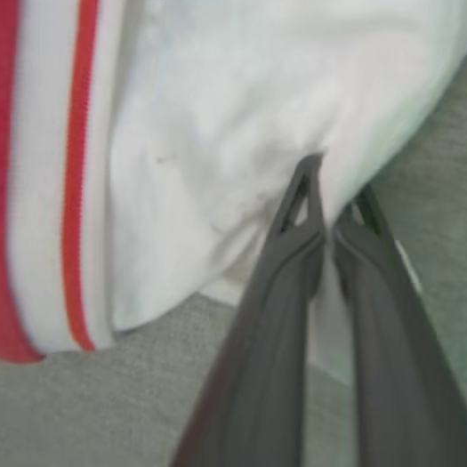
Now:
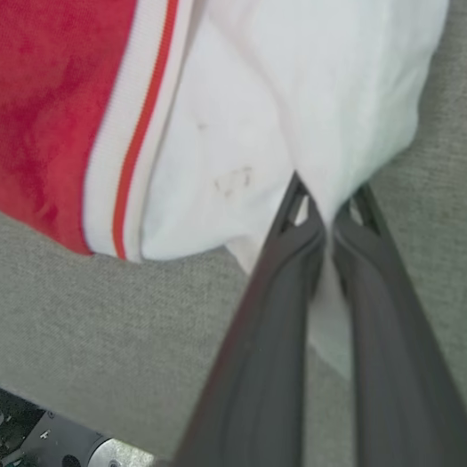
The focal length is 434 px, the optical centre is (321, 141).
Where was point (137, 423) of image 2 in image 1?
out of view
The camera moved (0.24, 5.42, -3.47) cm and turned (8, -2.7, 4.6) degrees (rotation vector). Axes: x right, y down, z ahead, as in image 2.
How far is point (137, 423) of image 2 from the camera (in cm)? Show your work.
Same point in image 1: out of view, so can't triangulate
Depth by eye ≈ 15.8 cm
